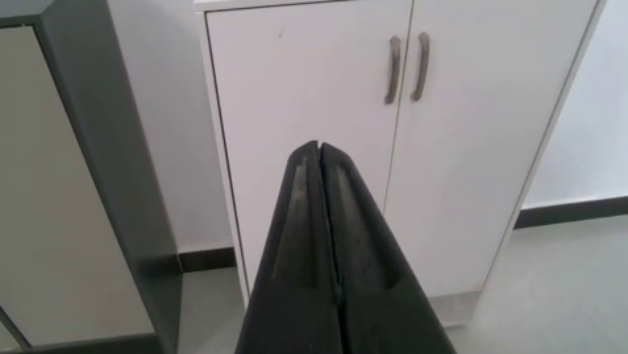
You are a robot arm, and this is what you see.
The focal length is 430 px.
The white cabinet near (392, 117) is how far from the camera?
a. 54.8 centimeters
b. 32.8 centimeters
a
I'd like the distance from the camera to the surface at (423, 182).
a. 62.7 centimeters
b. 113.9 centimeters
a
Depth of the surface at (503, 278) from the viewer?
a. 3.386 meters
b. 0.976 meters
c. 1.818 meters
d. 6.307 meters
b
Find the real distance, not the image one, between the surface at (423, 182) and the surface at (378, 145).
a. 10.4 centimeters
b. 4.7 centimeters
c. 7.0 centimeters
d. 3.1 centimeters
a
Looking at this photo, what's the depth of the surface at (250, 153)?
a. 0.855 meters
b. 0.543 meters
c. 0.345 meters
b
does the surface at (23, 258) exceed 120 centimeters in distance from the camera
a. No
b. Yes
a
